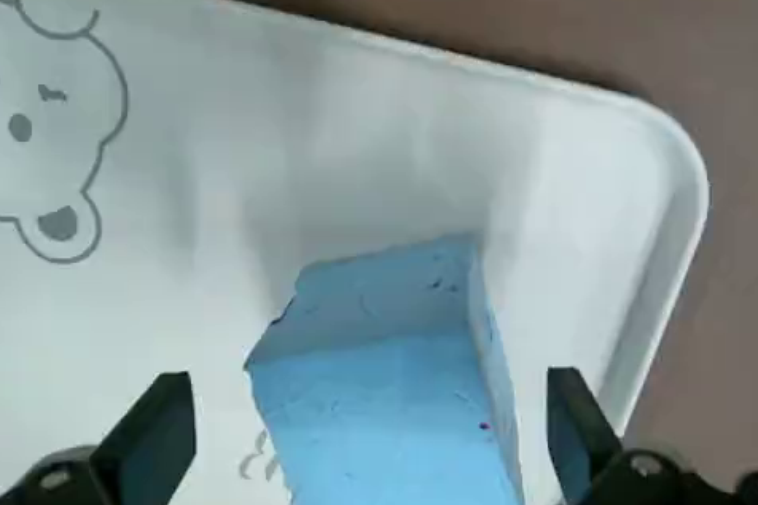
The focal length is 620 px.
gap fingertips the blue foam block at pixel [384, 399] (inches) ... 0.5
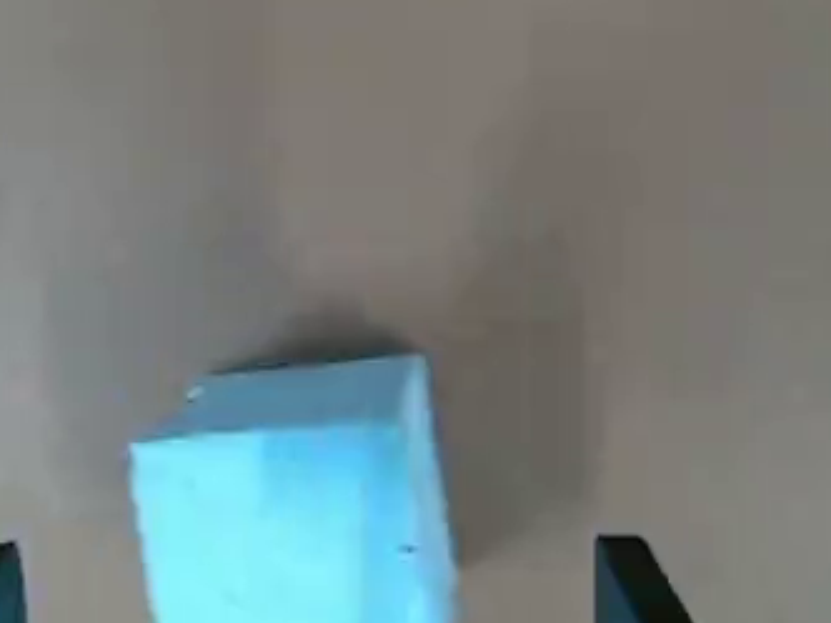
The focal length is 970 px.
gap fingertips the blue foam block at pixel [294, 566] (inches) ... 1.7
